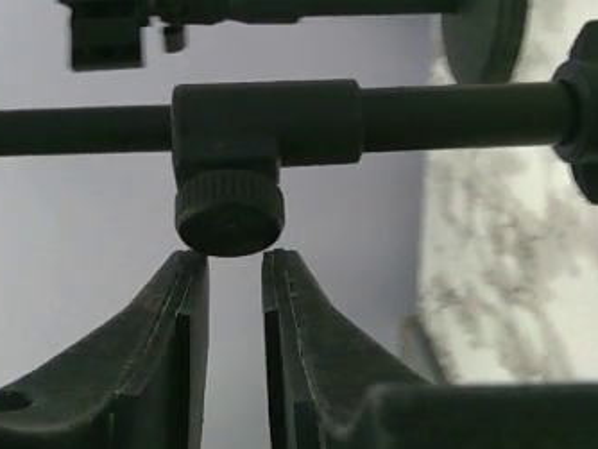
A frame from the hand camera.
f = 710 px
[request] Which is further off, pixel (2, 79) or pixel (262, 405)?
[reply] Pixel (262, 405)
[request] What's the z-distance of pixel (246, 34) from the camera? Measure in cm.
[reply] 55.0 centimetres
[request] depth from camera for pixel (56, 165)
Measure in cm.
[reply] 58.0 centimetres
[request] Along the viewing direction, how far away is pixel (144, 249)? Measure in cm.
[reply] 61.7 centimetres
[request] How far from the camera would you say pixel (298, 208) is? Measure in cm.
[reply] 61.2 centimetres
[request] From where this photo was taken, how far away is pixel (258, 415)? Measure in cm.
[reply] 69.9 centimetres
